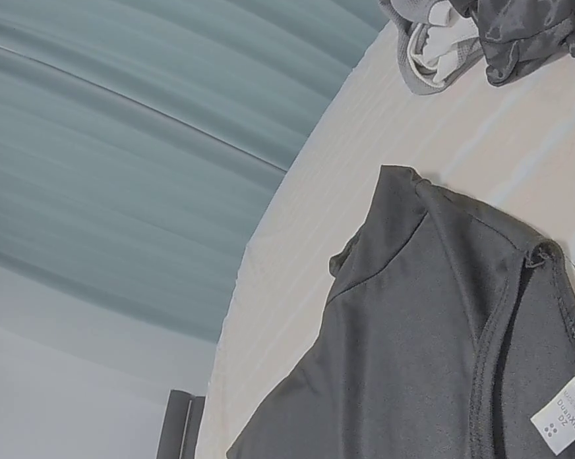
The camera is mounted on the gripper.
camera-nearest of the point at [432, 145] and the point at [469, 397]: the point at [469, 397]
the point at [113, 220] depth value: 206cm
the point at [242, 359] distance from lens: 76cm
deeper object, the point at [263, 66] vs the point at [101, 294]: the point at [101, 294]
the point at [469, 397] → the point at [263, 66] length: 160cm
